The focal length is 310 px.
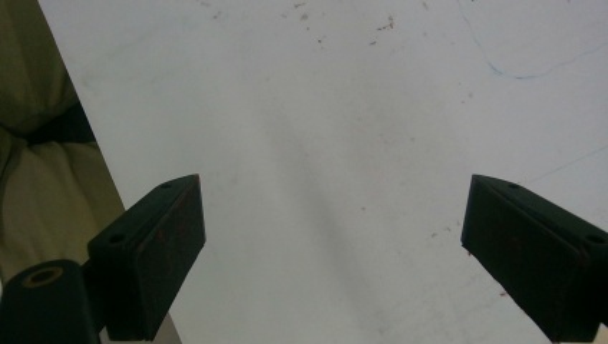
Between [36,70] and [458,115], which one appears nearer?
[458,115]

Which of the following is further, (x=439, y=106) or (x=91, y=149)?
(x=91, y=149)

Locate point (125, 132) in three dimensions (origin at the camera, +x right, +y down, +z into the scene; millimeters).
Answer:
(-137, -30, 238)

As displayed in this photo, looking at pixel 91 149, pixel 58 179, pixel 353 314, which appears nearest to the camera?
pixel 353 314

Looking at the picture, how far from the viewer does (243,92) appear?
0.239 meters

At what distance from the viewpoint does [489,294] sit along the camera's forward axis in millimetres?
232

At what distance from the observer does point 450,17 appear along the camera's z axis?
0.797 ft

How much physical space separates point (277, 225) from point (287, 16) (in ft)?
0.531

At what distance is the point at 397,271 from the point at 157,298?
0.198m

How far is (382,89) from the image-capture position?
24.0 cm

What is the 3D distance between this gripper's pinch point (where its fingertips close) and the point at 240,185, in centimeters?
13.6

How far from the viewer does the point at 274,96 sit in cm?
23.9

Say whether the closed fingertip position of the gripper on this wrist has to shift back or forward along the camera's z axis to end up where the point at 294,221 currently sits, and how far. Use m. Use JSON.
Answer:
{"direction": "forward", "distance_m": 0.122}

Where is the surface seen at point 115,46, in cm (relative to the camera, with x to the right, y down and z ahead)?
(-14.6, -9.7, 24.0)

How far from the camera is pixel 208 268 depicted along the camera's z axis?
0.762 feet

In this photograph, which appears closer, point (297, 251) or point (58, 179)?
point (297, 251)

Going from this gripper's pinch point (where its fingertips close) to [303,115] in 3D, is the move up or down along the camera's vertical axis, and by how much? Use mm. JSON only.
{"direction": "up", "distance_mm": 49}

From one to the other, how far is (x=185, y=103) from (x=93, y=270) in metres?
0.197

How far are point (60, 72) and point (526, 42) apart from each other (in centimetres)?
50.8

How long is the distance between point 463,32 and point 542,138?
102 millimetres

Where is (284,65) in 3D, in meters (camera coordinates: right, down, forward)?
(-0.015, -0.082, 0.240)

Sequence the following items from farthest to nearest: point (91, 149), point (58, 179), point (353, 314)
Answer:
1. point (91, 149)
2. point (58, 179)
3. point (353, 314)

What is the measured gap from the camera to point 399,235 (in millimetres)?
234

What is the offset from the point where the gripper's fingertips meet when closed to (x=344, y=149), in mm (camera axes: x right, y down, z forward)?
(22, -23, 125)

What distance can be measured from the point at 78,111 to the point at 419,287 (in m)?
0.490

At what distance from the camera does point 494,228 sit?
0.277 ft

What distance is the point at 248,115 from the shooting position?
0.782 ft
